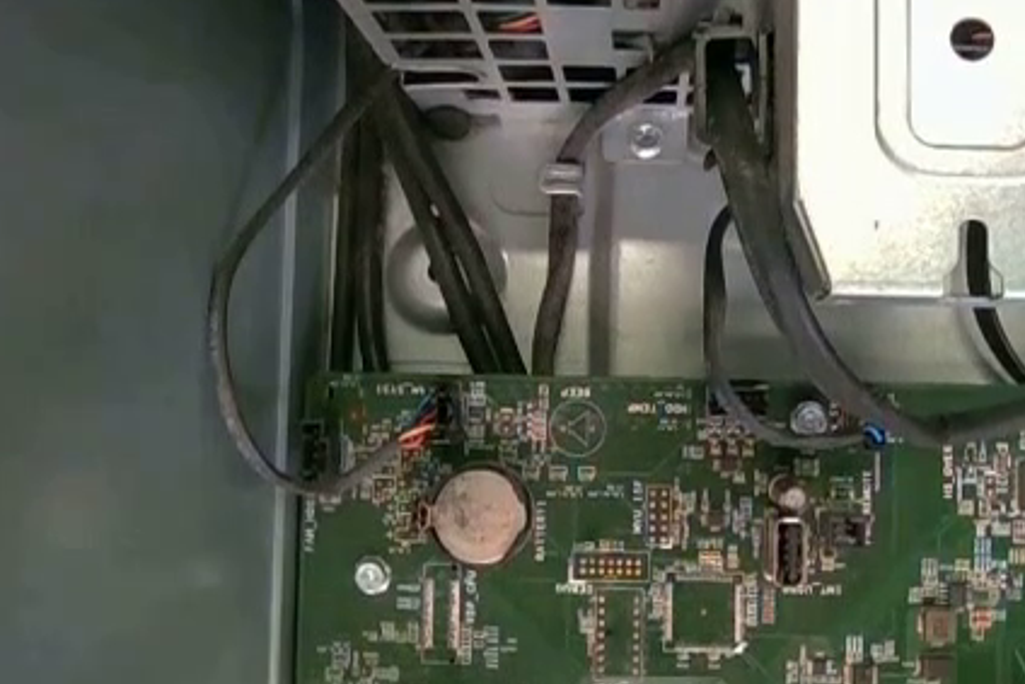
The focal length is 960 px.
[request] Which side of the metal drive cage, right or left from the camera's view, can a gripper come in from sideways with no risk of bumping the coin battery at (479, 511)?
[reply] Right.
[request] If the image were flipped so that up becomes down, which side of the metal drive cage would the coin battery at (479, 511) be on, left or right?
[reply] Left.
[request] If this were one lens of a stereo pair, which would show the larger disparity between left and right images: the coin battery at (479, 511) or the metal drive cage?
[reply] The metal drive cage.
